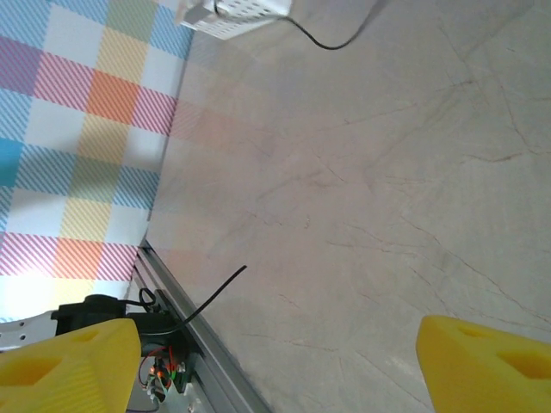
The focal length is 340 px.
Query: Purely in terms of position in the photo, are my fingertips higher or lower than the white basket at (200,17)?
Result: lower
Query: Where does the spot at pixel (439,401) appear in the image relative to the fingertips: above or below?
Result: below
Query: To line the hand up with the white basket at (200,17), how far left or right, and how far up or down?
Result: left by 0.09 m, then up by 0.10 m
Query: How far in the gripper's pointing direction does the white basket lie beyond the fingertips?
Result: 0.42 m
